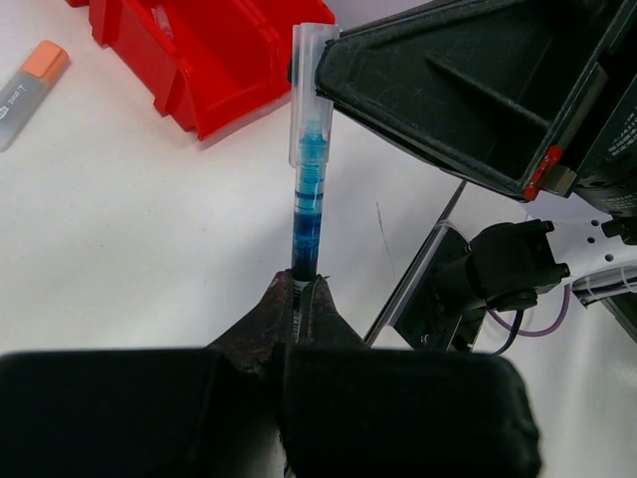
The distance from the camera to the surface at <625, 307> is 0.706 metres.
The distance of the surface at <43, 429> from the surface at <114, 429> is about 0.006 metres.
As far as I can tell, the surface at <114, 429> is 0.030 metres from the camera.
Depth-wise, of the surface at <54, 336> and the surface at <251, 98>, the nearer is the surface at <54, 336>.
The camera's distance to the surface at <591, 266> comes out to 0.364 metres.
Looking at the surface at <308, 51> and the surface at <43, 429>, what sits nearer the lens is the surface at <43, 429>.
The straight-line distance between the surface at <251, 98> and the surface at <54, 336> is 0.284 metres.
